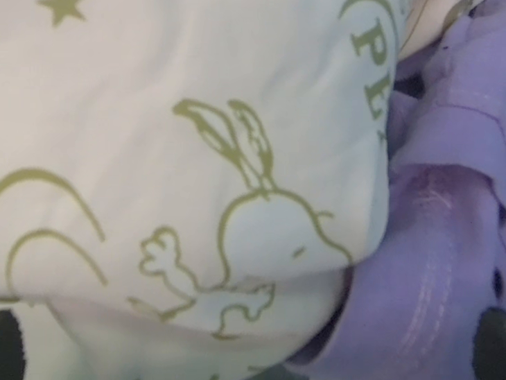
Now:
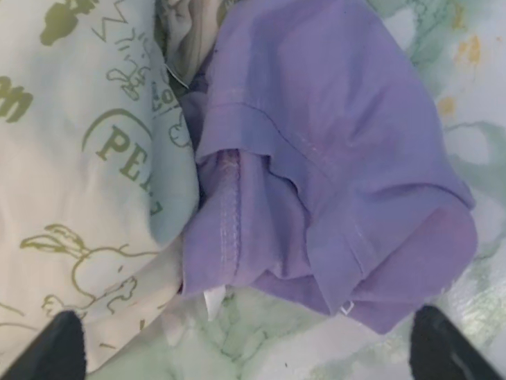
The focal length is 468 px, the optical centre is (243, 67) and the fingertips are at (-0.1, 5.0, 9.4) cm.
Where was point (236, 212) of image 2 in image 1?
[451, 273]
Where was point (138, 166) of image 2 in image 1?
[382, 102]
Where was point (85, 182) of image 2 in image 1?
[321, 69]
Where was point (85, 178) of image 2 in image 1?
[324, 63]
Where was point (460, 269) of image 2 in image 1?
out of view
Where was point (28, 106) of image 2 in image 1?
out of view
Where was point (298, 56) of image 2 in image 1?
out of view
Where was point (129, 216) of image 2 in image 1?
[353, 168]
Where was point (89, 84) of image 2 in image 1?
out of view
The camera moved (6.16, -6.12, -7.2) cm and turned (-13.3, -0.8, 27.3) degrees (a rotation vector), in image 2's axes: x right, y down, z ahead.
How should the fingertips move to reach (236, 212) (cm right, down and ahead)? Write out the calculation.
Match in image 1: (451, 273)
Lens distortion: small
Corrected for the turn = (451, 273) rotated by (13.3, 0.8, -27.3) degrees = (493, 46)
Parallax in x = 493 − 236 = 257 px
Pixels from centre = 493 − 243 = 250 px
Depth = (focal length × move right − pixels from centre × move ahead) / parallax = (468 × 6.16 − 250 × (-7.2)) / 257 = (2882.88 − (-1800)) / 257 = 4682.88 / 257 = 18.2 cm
Right of the camera ≈ -0.3 cm
Down from the camera ≈ 5.3 cm
Offset = (right, down, depth) − fingertips = (-0.3, 5.3, 18.2) − (-0.1, 5.0, 9.4) = (-0.2, 0.3, 8.8) cm
Between the fingers? no
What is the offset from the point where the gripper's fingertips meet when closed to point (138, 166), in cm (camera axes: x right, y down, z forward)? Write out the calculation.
Match in image 1: (382, 102)
Lens distortion: small
Corrected for the turn = (382, 102) rotated by (13.3, 0.8, -27.3) degrees = (367, -75)
Parallax in y = -75 − 166 = -241 px
Pixels from centre = -75 − 67 = -142 px
Depth = (focal length × move down − pixels from centre × move ahead) / parallax = (468 × (-6.12) − (-142) × (-7.2)) / (-241) = (-2864.16 − 1022.4) / (-241) = -3886.56 / (-241) = 16.1 cm
Right of the camera ≈ -3.6 cm
Down from the camera ≈ 3.2 cm
Offset = (right, down, depth) − fingertips = (-3.6, 3.2, 16.1) − (-0.1, 5.0, 9.4) = (-3.5, -1.8, 6.7) cm
Between the fingers? no
